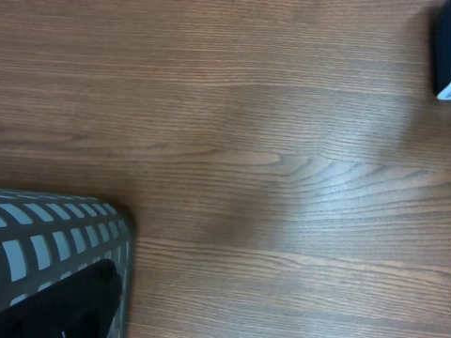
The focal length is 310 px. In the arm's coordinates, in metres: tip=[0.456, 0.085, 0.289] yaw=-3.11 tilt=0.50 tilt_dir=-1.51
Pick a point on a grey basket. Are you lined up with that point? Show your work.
Grey basket: at (40, 234)
Going straight down, the gripper lands at: (271, 206)
Gap right in the picture: about -0.156 m
Gap up in the picture: about -0.006 m
Picture right, in the arm's axes = (cos(yaw), sin(yaw)) = (cos(-3.11), sin(-3.11)) = (-1.000, -0.032)
Picture up, in the arm's axes = (-sin(yaw), cos(yaw)) = (0.032, -1.000)
Move = gap right * picture right + gap up * picture up = -0.156 * (-1.000, -0.032) + (-0.006) * (0.032, -1.000) = (0.156, 0.011) m
New position = tip + move = (0.456, 0.085) + (0.156, 0.011) = (0.612, 0.096) m
Length of the move = sqrt(0.156^2 + 0.011^2) = 0.156 m
Lined up (within 0.02 m)? 0.156 >= 0.02, so no
